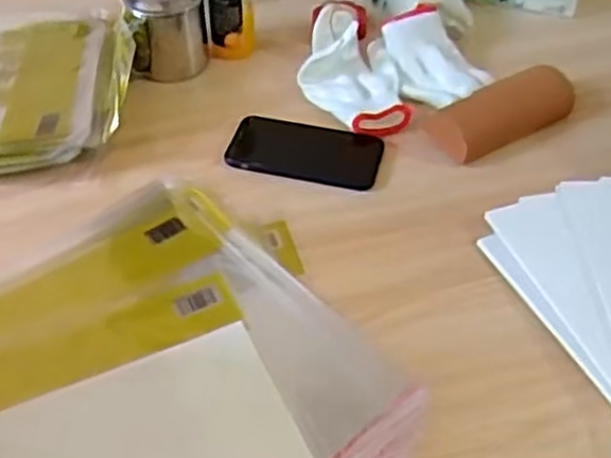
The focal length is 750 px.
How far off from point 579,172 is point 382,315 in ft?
0.806

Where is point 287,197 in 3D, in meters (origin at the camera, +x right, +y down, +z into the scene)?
(-0.016, -0.029, 0.702)

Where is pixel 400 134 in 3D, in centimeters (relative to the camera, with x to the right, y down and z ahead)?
(9.5, -9.6, 76.1)

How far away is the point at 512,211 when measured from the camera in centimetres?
68.3

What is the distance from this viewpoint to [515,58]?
33.79 inches

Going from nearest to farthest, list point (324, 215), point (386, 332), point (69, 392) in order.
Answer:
1. point (69, 392)
2. point (386, 332)
3. point (324, 215)

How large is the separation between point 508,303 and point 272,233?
0.210 m

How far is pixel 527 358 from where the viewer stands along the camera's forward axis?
0.588m

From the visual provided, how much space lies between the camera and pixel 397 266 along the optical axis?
2.136 feet

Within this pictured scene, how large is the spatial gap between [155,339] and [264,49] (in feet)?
1.388

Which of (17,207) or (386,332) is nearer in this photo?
(386,332)

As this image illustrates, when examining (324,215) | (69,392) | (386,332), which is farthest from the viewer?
(324,215)

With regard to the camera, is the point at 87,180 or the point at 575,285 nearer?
the point at 575,285

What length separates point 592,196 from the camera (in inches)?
26.95

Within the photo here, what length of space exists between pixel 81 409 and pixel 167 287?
14.2 centimetres

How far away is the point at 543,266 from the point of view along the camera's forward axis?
2.099ft

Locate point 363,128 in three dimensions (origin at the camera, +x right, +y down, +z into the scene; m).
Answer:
(0.059, -0.102, 0.767)

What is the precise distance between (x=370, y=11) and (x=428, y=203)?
31.7 cm

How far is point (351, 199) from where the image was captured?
0.704 meters

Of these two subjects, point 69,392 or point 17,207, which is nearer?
point 69,392

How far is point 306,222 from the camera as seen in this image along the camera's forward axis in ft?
2.234

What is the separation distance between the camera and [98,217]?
68.7 cm

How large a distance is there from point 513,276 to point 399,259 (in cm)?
9.6
